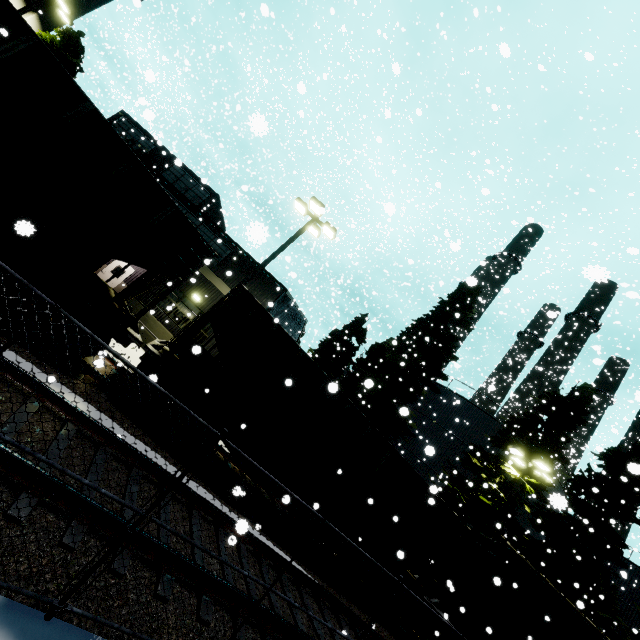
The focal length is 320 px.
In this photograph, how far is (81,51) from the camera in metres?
18.2

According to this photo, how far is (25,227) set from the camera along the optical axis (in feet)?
9.47

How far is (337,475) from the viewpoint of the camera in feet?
33.3

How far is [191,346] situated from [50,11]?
2409 centimetres

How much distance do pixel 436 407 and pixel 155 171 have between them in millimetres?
26588

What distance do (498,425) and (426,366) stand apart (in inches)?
286

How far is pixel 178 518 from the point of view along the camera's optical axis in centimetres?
602

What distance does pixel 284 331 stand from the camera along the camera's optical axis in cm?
945

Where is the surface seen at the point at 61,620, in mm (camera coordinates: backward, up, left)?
(-3402, -3195, 2748)

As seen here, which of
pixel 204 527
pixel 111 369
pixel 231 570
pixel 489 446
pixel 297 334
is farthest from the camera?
pixel 297 334

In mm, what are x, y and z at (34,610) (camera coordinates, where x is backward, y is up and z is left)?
(-3217, -2920, 2870)

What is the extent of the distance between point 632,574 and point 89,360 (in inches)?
1631

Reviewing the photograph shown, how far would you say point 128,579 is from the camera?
3.97 m

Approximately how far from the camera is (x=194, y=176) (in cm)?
2375

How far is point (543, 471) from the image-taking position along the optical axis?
55.5 ft

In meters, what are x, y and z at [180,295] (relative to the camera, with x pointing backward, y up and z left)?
(-18.08, 1.38, 7.88)

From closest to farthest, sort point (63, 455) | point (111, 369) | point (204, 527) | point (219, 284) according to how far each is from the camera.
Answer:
point (63, 455) < point (204, 527) < point (111, 369) < point (219, 284)

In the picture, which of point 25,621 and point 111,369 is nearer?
point 25,621

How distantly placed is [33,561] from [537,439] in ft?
71.8

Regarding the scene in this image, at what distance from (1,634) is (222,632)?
276 centimetres

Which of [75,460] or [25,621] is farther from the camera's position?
[75,460]

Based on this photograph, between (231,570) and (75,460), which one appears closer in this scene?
(75,460)

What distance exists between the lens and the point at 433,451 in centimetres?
566
